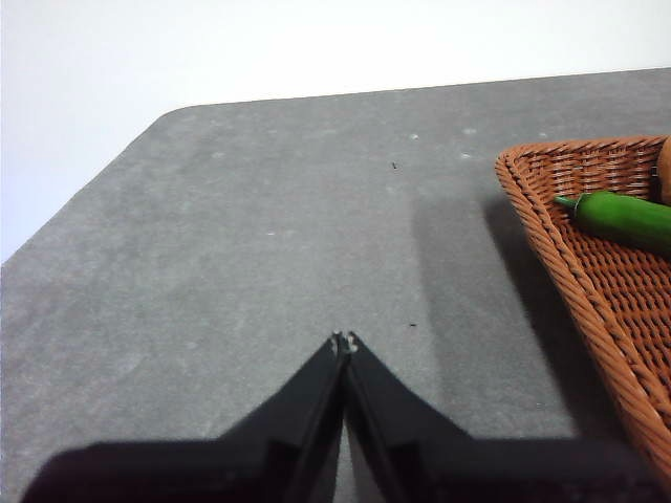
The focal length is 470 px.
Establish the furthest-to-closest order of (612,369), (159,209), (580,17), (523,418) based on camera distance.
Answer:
(580,17), (159,209), (523,418), (612,369)

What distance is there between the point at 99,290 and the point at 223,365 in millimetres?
140

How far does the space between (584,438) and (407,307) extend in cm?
12.5

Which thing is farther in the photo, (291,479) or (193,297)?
(193,297)

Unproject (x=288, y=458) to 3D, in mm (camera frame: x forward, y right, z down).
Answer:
(64, -7, 28)

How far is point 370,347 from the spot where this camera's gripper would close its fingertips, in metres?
0.168

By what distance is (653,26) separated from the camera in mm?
666

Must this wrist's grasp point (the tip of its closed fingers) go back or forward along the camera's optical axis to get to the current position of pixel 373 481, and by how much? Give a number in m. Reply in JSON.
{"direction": "back", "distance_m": 0.036}

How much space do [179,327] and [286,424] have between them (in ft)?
0.843

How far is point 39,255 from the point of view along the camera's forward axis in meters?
0.413

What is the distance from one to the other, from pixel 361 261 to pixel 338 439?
25.1cm

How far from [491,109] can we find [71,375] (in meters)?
0.547

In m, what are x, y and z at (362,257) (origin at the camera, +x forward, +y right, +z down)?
(0.367, 0.015, 0.004)

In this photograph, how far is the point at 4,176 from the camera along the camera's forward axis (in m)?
0.741

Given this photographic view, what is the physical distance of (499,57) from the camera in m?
0.693

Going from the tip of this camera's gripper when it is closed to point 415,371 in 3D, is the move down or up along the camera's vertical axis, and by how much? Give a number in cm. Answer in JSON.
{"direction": "down", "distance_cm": 3.8}

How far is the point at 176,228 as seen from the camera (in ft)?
1.404

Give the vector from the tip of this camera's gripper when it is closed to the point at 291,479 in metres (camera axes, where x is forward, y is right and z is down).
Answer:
(-0.056, -0.008, 0.002)

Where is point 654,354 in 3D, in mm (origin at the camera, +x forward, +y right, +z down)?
(253, 165, 54)

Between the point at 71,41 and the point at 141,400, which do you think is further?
the point at 71,41

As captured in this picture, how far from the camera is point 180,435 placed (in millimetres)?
249

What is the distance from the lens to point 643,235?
31.1cm

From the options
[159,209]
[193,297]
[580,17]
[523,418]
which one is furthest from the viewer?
[580,17]

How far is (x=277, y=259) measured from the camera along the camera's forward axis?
0.376 m

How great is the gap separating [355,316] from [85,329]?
18.4 cm

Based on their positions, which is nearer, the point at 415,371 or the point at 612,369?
the point at 612,369

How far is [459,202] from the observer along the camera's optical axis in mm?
423
